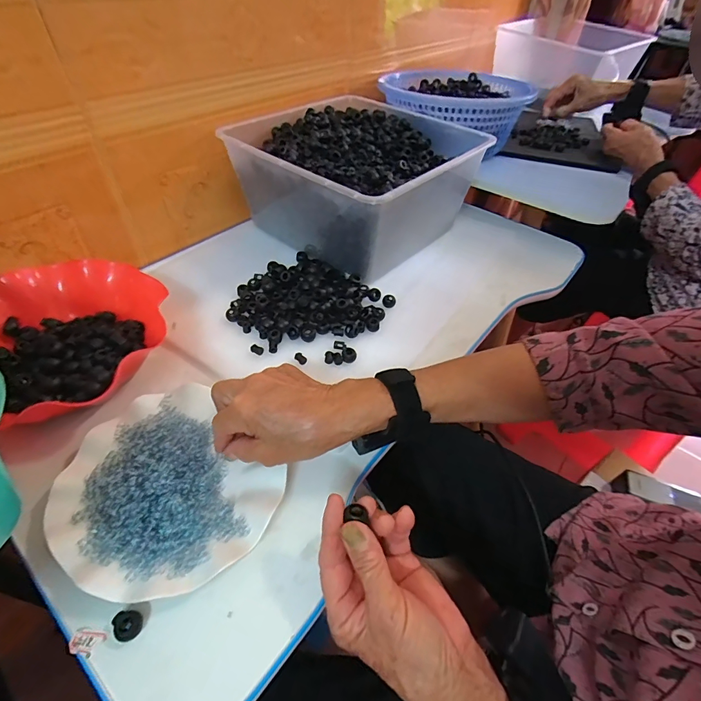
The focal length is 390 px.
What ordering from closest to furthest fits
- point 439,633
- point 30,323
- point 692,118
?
point 439,633
point 30,323
point 692,118

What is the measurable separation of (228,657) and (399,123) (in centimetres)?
71.3

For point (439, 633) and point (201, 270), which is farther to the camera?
point (201, 270)

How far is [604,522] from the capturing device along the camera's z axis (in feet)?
1.389

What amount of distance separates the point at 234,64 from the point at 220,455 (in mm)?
518

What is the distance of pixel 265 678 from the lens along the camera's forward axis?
263mm

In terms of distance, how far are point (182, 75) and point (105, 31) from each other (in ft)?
0.300

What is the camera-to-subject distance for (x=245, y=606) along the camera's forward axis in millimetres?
288

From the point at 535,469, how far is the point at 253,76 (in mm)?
680

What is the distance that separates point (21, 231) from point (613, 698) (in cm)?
70.3

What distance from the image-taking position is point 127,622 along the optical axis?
0.271 m

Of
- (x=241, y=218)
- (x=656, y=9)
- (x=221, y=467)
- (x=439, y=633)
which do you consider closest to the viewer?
(x=439, y=633)

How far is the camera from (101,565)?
0.284m

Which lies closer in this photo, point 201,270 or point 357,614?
point 357,614

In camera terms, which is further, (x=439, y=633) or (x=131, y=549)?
(x=131, y=549)

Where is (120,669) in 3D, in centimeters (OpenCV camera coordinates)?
(-15.4, 21.4, 25.9)

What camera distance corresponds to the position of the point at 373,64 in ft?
2.512

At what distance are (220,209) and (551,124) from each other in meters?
0.782

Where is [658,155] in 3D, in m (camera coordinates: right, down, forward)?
(0.548, -0.347, 0.690)

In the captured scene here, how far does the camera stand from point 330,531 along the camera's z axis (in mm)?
275

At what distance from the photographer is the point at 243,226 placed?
25.46 inches

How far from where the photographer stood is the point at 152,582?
0.274 meters

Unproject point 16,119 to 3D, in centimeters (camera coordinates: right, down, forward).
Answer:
(-34.0, -23.5, 39.4)
